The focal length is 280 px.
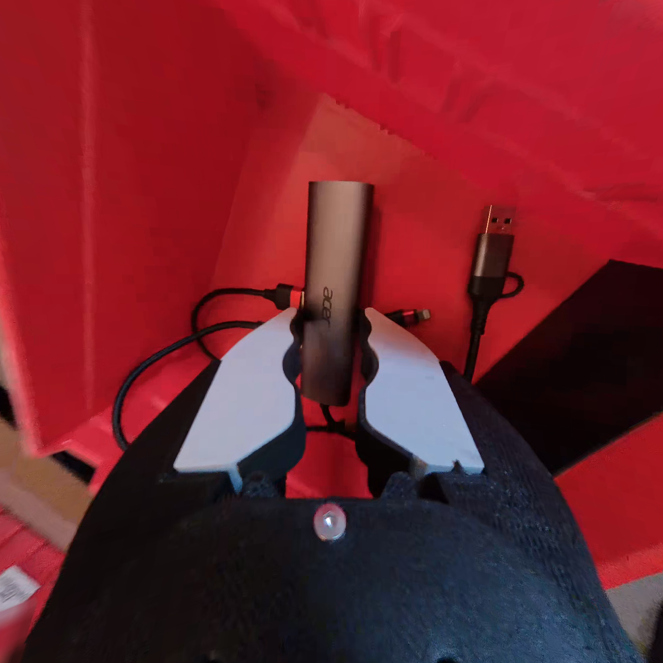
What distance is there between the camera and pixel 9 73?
6.4cm

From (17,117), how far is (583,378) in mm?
189

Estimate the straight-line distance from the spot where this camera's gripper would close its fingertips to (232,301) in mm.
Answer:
82

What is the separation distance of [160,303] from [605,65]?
17.8cm

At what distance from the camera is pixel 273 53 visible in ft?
0.37

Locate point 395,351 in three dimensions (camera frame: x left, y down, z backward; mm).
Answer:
(-23, 7, -98)

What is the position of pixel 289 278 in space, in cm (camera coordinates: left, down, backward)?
(2.6, -3.3, -17.1)

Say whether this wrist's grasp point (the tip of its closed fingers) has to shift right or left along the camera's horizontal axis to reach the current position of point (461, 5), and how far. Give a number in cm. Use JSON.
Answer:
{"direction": "right", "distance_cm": 2.2}

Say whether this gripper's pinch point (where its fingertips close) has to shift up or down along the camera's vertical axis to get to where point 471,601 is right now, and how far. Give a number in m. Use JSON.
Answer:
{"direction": "down", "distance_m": 0.049}

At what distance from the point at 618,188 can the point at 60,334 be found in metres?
0.19

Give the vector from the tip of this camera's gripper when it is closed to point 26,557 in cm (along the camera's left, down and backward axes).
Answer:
(36.6, 28.1, -19.0)

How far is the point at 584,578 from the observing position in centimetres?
4.7

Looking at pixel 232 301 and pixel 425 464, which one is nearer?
pixel 425 464

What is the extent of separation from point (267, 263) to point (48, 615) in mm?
154

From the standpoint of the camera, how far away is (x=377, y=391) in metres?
0.08

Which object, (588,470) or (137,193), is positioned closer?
(137,193)

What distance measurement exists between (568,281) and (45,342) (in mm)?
229

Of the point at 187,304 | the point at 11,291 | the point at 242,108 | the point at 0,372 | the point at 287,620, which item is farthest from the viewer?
the point at 0,372

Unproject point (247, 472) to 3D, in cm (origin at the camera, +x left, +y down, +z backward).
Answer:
(1.9, 3.3, -6.4)

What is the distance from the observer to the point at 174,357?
7.74 inches

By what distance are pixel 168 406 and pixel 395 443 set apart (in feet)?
0.20

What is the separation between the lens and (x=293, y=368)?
106mm

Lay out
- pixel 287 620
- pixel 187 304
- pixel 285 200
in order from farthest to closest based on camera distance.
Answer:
pixel 187 304, pixel 285 200, pixel 287 620

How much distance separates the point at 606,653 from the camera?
0.129 feet

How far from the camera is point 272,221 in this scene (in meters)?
0.16

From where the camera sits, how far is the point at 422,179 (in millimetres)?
132

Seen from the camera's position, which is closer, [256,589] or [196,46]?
[256,589]
